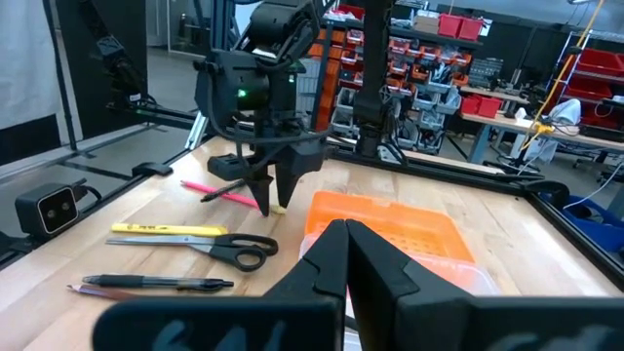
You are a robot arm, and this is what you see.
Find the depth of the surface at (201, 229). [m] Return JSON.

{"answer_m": 0.396}

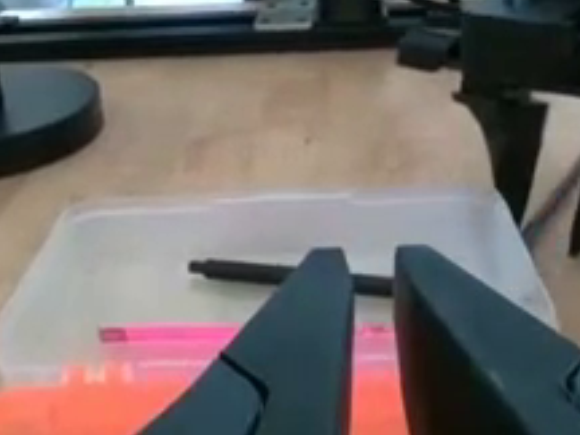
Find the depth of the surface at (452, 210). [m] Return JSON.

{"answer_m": 0.451}

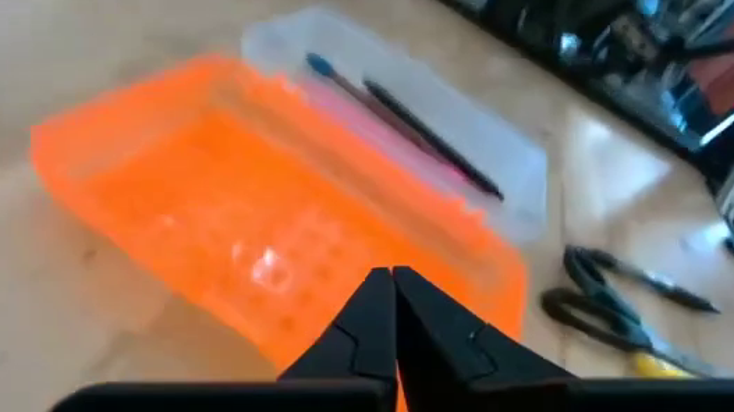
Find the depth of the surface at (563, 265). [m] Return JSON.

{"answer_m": 0.351}

